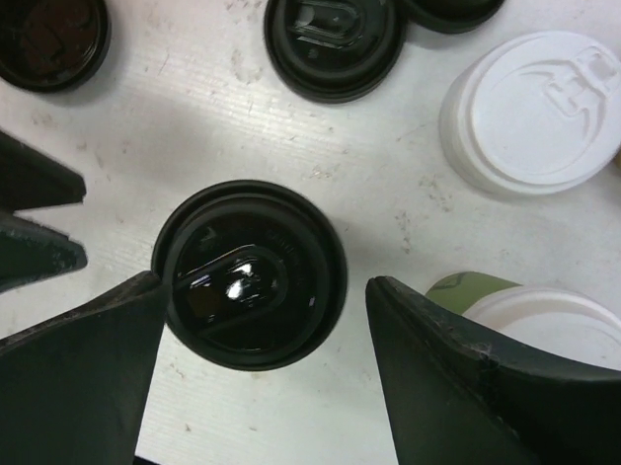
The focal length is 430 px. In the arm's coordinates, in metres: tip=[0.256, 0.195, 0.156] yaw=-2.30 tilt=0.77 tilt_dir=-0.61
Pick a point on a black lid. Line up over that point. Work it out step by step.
Black lid: pixel (249, 260)
Where the gripper would land: (274, 263)
Gap right in the image ≈ -0.009 m
Gap up in the image ≈ 0.001 m
Image right, in the arm's axes = (cos(yaw), sin(yaw)) = (cos(-2.30), sin(-2.30)) = (-0.666, -0.746)
Image up, in the arm's axes = (-sin(yaw), cos(yaw)) = (0.746, -0.666)
Move = gap right · image right + gap up · image up = -0.009 · (-0.666, -0.746) + 0.001 · (0.746, -0.666) = (0.007, 0.006) m
Target = tip + move = (0.256, 0.195) + (0.007, 0.006) = (0.263, 0.201) m
Distance to move = √(0.007² + 0.006²) = 0.009 m
Lined up already (within 0.02 m)? 0.009 < 0.02, so yes
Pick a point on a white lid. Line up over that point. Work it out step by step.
White lid: pixel (548, 317)
Where the gripper would land: (274, 263)
Gap right in the image ≈ 0.114 m
Gap up in the image ≈ -0.021 m
Image right, in the arm's axes = (cos(yaw), sin(yaw)) = (cos(-2.30), sin(-2.30)) = (-0.666, -0.746)
Image up, in the arm's axes = (-sin(yaw), cos(yaw)) = (0.746, -0.666)
Move = gap right · image right + gap up · image up = 0.114 · (-0.666, -0.746) + (-0.021) · (0.746, -0.666) = (-0.092, -0.071) m
Target = tip + move = (0.256, 0.195) + (-0.092, -0.071) = (0.164, 0.124) m
Distance to move = √((-0.092)² + (-0.071)²) = 0.116 m
Lined up already (within 0.02 m)? 0.116 ≥ 0.02, so no
